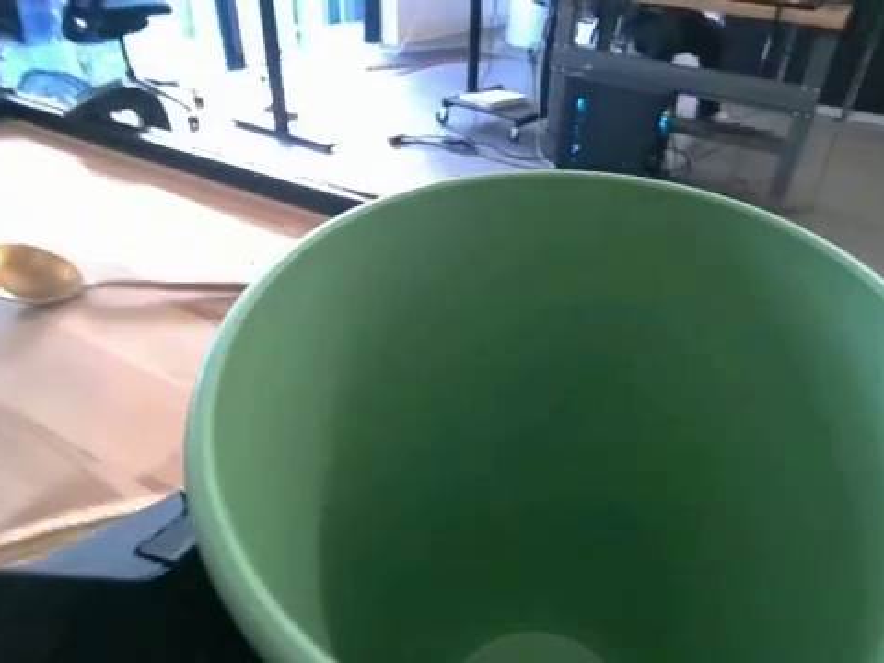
Operator: how far is the utensil @ 17,273 in front of gripper along the direction its pointing
(in cm) Round it.
Robot: 21 centimeters
Operator: left/right distance from the fingertips to the utensil @ 17,273
(in cm) Round it.
Robot: 27 centimeters to the left
